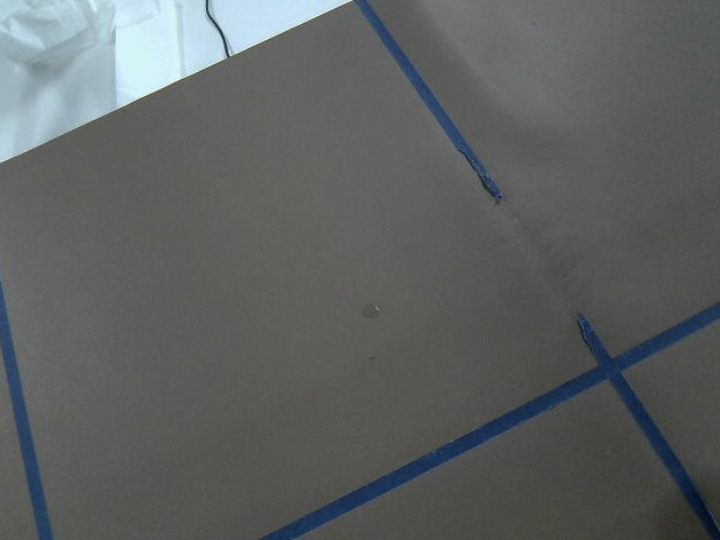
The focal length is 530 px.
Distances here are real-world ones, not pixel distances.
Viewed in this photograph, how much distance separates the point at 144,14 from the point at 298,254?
1.510ft

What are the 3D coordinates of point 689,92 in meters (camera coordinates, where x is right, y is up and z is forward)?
(0.272, 0.147, 0.439)

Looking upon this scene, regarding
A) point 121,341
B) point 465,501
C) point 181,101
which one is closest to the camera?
point 465,501

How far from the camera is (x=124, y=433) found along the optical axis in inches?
15.27

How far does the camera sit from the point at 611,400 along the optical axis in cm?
35.9

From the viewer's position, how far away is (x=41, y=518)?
1.220 ft

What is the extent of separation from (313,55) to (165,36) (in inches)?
10.79

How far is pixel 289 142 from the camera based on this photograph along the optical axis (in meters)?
0.464

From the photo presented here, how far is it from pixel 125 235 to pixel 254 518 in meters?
0.251

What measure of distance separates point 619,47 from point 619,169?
0.123 meters

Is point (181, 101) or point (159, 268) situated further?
point (181, 101)

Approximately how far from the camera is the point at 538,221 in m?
0.413

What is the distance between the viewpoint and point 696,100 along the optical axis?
43.6 cm

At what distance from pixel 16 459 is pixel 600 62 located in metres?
0.564

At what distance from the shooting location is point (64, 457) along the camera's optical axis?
38.6 centimetres

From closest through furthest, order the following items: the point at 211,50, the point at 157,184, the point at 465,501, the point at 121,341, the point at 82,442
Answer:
the point at 465,501, the point at 82,442, the point at 121,341, the point at 157,184, the point at 211,50

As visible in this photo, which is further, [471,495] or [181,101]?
[181,101]

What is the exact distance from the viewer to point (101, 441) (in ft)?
1.271

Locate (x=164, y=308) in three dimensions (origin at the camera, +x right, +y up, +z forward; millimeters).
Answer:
(-155, -30, 420)

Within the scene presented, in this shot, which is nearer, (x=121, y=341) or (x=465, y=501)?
(x=465, y=501)

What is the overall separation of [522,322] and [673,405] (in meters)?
0.110

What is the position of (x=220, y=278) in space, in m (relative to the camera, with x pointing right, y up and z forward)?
(-0.111, -0.007, 0.424)

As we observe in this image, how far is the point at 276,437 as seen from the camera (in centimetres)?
37.5
